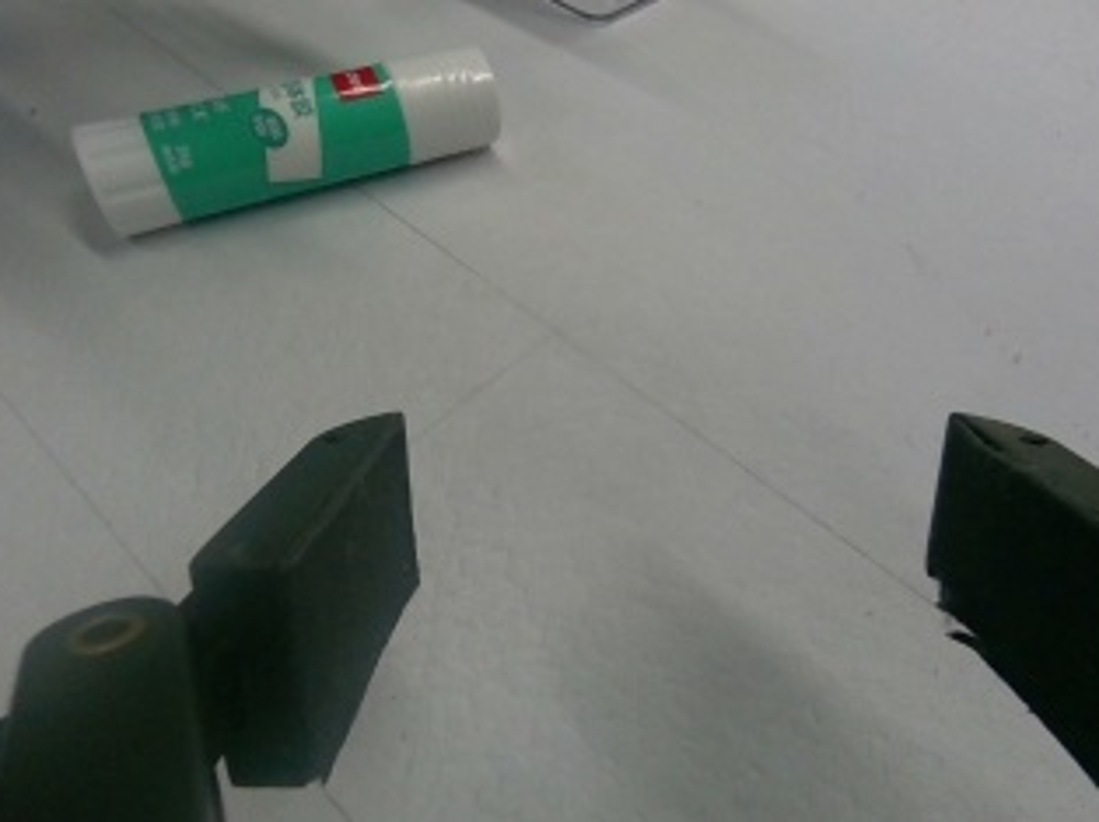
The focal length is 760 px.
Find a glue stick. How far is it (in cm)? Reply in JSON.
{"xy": [190, 162], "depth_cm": 17.3}
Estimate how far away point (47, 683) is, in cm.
5.7
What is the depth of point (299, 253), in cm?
18.3
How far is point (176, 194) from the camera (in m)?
0.176
